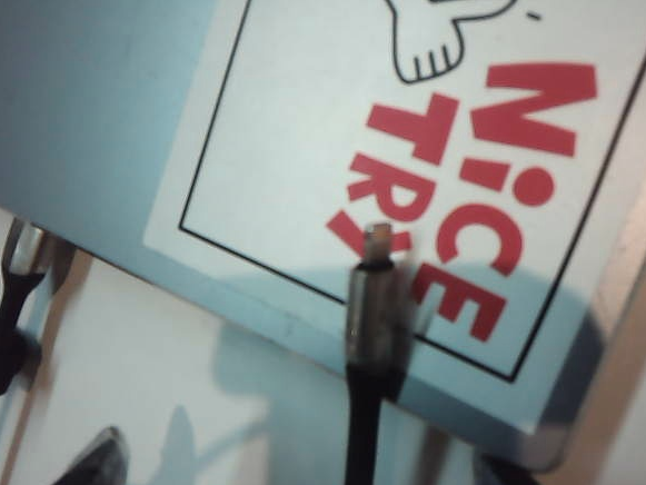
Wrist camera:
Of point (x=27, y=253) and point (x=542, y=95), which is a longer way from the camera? point (x=27, y=253)
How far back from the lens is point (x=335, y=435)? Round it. 0.12 m
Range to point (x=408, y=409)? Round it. 0.09 m
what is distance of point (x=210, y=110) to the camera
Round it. 0.11 m
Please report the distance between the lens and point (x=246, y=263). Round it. 0.11 m
